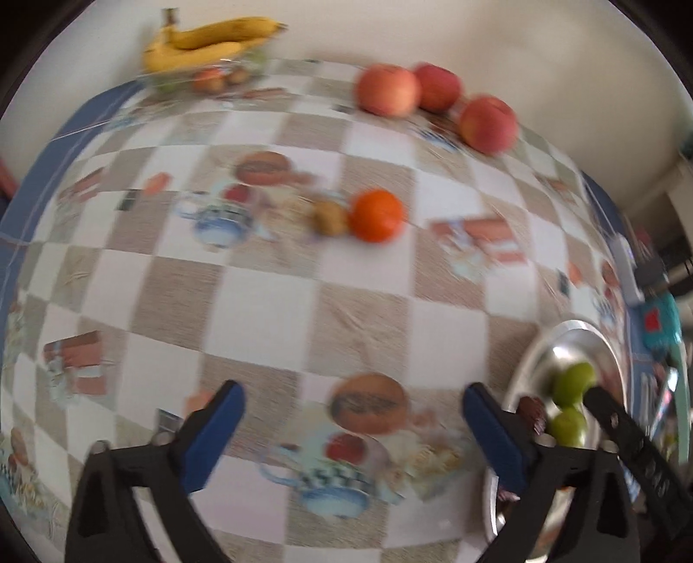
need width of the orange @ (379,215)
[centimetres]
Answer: 3.6 centimetres.
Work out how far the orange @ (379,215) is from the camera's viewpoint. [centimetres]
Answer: 16.2 centimetres.
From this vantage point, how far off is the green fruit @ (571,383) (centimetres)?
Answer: 15.7 centimetres.
